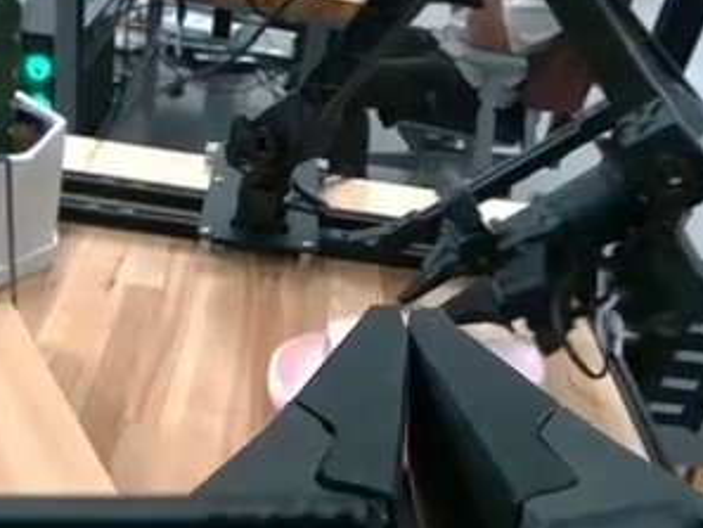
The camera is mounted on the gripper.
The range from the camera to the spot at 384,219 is ninety centimetres.
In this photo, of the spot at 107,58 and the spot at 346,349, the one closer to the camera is the spot at 346,349.
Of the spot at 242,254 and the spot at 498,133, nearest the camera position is the spot at 242,254.
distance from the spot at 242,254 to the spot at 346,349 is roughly seventy-six centimetres
